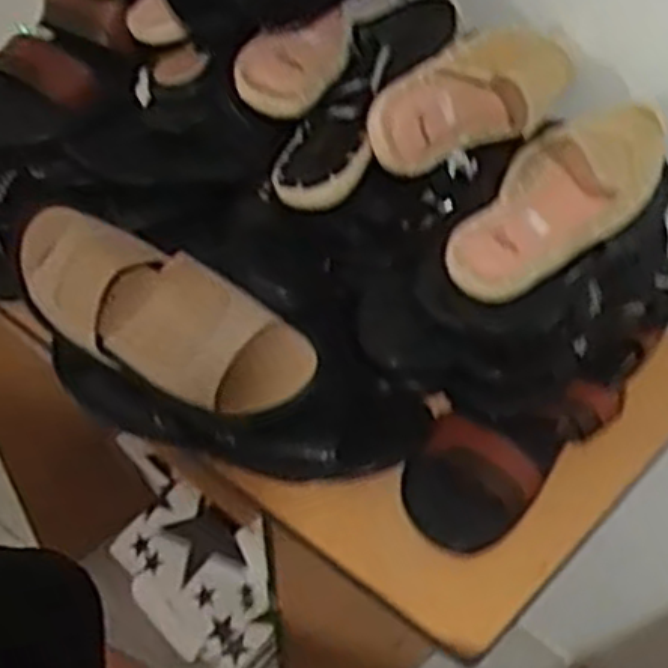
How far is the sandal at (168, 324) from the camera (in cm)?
81.3
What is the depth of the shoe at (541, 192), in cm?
74.6
